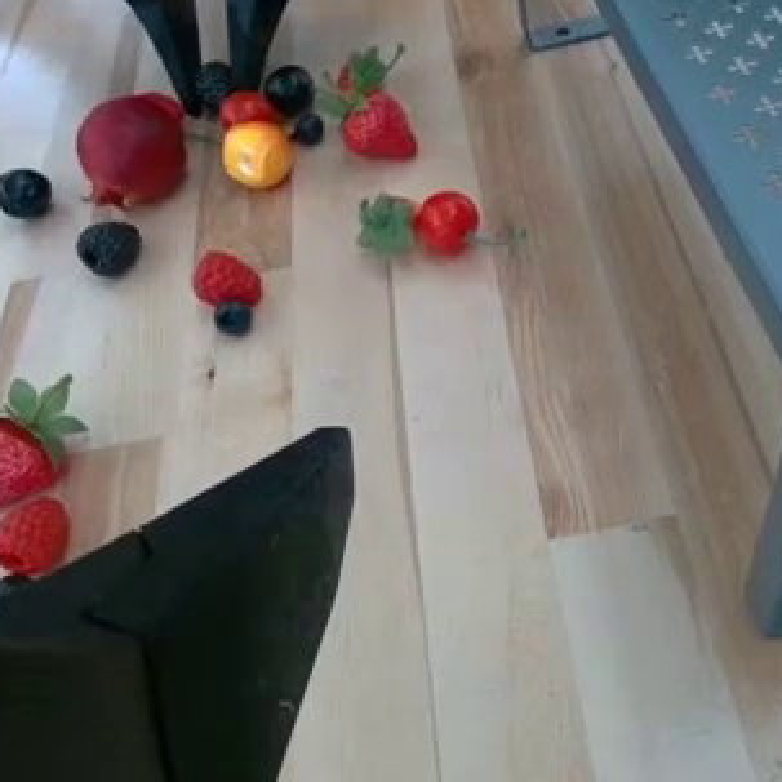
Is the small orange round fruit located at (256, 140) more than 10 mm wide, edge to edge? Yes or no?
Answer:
yes
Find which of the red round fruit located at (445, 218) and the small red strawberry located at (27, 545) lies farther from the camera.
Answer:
red round fruit
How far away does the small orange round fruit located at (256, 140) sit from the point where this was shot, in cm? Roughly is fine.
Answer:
38
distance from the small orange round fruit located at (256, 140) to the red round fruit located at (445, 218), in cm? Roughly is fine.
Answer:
10
